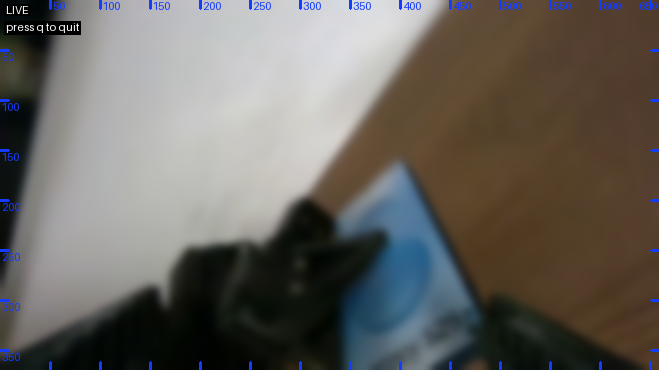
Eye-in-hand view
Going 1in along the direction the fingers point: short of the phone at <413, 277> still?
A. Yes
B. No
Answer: A
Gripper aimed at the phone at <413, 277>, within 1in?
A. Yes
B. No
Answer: B
